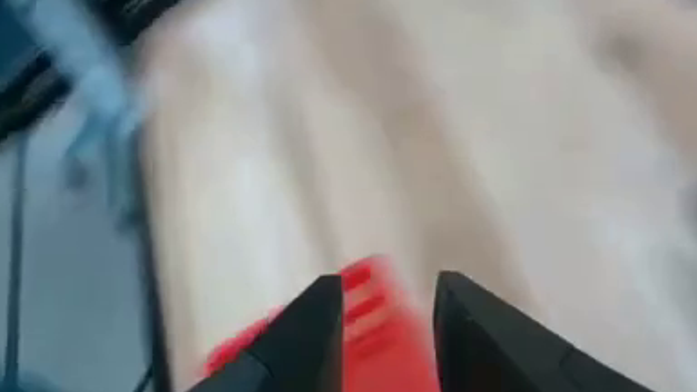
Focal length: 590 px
Estimate, in the real 3D scene, the distance from the spot at (207, 82) to the spot at (530, 305).
a) 5.3 inches
b) 12.2 inches
c) 8.1 inches
Answer:
b) 12.2 inches
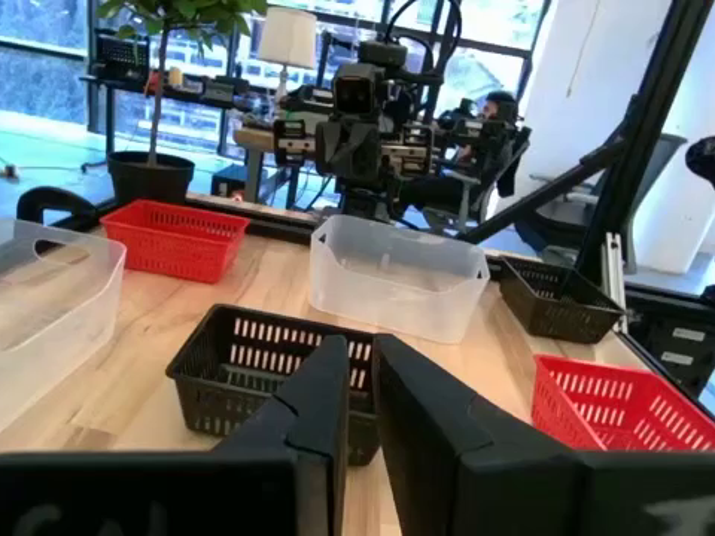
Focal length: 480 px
Estimate, in the real 3D scene, the distance from the spot at (584, 378) to the spot at (677, 207).
a) 45.9 inches
b) 191.6 inches
c) 391.4 inches
d) 93.8 inches
Answer:
b) 191.6 inches
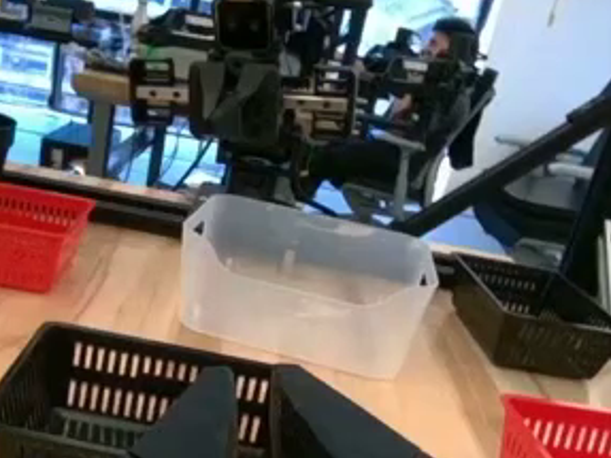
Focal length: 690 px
Estimate, in the real 3D scene, the distance from the spot at (182, 388) to the spot at (543, 35).
a) 86.7 inches
b) 165.2 inches
c) 599.8 inches
d) 314.8 inches
Answer:
b) 165.2 inches
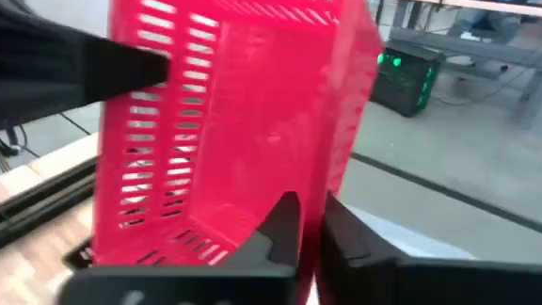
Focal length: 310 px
Estimate, in the real 3D scene, the distance from the spot at (420, 227) to the spot at (22, 210).
a) 126.0 inches
b) 64.0 inches
Answer:
b) 64.0 inches
